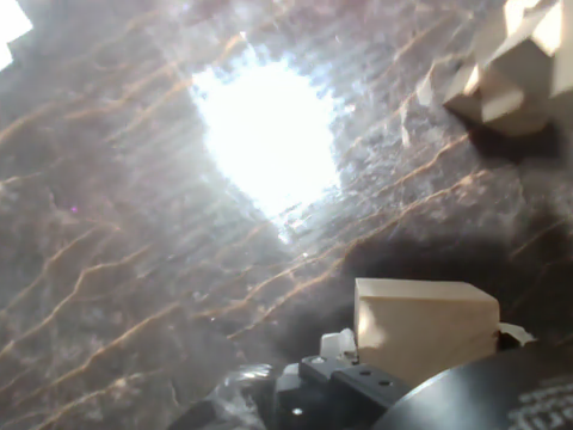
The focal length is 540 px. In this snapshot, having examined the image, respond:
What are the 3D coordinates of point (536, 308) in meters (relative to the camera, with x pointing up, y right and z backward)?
(-0.061, 0.163, -0.344)

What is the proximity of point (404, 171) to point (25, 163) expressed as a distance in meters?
0.24

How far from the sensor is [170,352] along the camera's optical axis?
1.176ft

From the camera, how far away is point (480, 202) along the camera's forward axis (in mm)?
341

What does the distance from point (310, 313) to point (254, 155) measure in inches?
4.26

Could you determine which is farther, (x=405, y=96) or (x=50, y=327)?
(x=50, y=327)

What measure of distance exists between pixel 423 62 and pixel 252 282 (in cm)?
17.7

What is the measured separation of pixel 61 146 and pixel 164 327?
0.13 metres

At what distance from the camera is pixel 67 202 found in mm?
353

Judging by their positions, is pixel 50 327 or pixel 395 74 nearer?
pixel 395 74

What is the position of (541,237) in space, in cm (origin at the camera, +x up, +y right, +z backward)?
(-1.4, 16.5, -34.1)

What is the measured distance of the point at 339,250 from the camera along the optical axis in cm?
34.8

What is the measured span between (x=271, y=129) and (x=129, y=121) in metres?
0.09

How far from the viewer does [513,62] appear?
0.715 feet

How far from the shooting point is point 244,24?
33.9 cm

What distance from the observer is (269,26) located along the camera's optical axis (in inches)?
13.34

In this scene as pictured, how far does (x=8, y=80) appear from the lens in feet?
1.14

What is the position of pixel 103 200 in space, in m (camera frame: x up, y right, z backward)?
(0.009, -0.115, -0.352)

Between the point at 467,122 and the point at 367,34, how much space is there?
0.08 metres

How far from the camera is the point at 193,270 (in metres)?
0.35
